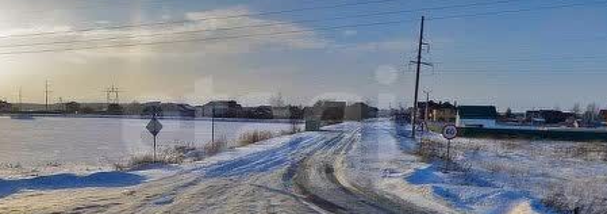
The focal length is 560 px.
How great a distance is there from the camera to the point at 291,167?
23542 millimetres

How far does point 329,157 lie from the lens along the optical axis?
29.5 meters

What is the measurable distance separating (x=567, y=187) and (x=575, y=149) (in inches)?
1016

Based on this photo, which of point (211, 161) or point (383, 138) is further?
point (383, 138)

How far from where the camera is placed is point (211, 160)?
25.7 meters

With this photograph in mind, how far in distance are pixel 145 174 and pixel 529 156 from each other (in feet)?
90.4

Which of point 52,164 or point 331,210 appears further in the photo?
point 52,164

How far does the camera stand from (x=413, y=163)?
26213 millimetres

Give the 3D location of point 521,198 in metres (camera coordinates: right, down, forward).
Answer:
(5.58, 2.39, 14.83)

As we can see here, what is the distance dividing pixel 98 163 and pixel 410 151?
1962 cm

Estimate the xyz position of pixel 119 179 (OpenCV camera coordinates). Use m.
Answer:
(-6.01, 2.38, 17.69)

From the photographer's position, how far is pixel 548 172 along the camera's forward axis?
88.1 ft

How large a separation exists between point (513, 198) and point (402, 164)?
10830 millimetres

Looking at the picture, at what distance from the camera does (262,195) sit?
14694 mm

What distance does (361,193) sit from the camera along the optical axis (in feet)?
52.9

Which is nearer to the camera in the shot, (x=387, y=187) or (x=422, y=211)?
(x=422, y=211)

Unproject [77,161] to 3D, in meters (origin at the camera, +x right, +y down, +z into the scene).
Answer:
(-11.97, 2.92, 28.57)

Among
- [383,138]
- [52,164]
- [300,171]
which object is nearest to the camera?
[300,171]

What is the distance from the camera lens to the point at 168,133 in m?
62.1

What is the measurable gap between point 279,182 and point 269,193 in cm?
273

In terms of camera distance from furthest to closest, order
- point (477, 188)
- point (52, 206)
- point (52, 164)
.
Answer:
point (52, 164) → point (477, 188) → point (52, 206)

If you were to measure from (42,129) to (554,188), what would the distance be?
6560 cm

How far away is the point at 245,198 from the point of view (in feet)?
46.0
